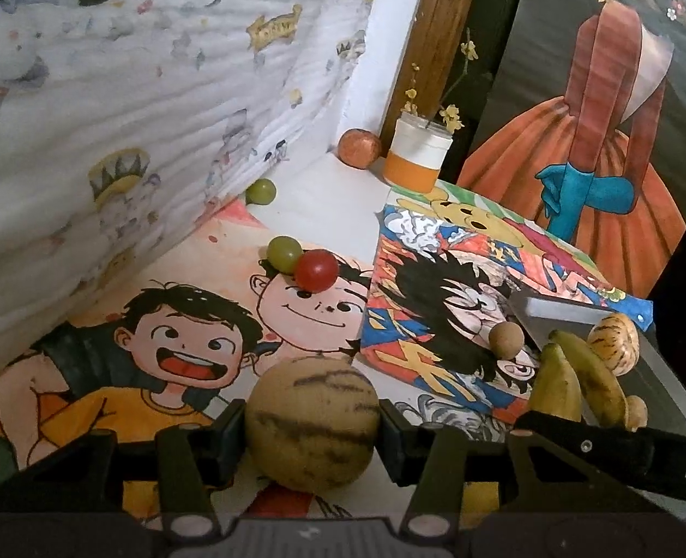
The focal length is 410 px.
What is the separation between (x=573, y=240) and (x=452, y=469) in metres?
0.92

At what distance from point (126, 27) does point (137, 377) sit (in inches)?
5.70

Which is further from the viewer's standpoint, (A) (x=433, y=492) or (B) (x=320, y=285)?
(B) (x=320, y=285)

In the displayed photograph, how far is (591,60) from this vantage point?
645 mm

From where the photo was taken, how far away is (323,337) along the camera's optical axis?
233 millimetres

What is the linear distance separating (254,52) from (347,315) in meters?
0.17

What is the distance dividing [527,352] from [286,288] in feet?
0.63

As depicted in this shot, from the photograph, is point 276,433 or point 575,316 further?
point 575,316

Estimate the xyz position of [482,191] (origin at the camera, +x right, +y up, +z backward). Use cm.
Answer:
(31.0, 19.4, -84.5)

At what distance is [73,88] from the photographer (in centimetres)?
9.4

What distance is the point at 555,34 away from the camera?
0.65 metres

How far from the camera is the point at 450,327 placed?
0.943 feet

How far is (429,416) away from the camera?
0.20 meters

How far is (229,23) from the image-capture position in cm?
16.0

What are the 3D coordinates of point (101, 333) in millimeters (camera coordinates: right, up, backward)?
(-116, -25, -169)

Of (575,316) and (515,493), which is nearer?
(515,493)

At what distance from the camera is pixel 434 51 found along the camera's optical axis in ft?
1.81

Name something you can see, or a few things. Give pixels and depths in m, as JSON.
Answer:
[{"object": "green grape", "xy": [283, 253], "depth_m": 0.272}, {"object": "red cherry tomato", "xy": [316, 271], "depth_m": 0.261}]
